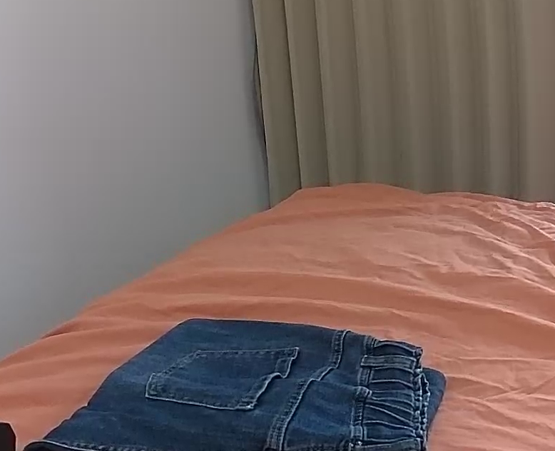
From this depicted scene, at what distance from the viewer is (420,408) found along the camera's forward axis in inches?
17.74

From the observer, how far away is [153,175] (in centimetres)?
157.3

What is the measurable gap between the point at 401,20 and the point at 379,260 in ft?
3.962

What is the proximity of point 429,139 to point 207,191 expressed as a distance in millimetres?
776

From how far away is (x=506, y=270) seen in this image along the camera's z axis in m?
0.793

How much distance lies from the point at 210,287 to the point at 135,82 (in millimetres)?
928

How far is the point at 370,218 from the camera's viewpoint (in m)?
1.073

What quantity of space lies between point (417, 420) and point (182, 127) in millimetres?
1417

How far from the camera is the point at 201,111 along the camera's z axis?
5.824 feet

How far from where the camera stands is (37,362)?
633mm

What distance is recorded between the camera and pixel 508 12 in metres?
1.561

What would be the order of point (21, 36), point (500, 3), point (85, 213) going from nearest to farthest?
point (21, 36) < point (85, 213) < point (500, 3)

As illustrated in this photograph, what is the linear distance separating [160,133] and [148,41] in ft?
0.954

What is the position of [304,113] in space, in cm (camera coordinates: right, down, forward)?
(9.9, -43.3, 201.5)

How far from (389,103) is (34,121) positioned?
1196 millimetres

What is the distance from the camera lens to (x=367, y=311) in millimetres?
679

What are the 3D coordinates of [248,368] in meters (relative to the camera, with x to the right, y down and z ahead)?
(-0.031, 0.146, 0.535)

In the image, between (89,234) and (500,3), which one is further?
(500,3)

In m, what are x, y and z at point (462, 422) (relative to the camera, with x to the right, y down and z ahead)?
(0.177, 0.184, 0.462)

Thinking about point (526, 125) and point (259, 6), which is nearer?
point (526, 125)

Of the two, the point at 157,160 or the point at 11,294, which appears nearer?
the point at 11,294

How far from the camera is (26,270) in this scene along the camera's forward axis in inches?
46.05

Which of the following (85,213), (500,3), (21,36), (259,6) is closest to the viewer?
(21,36)
